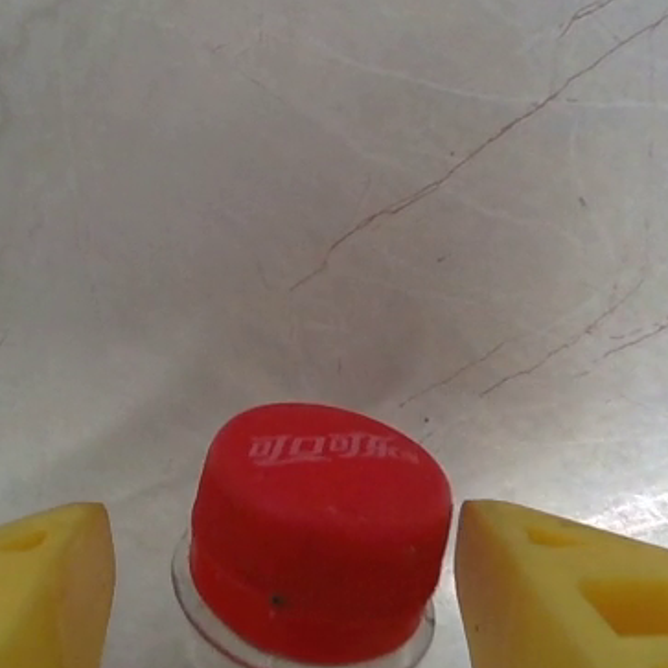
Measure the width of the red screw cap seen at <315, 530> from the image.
Roughly 0.03 metres.
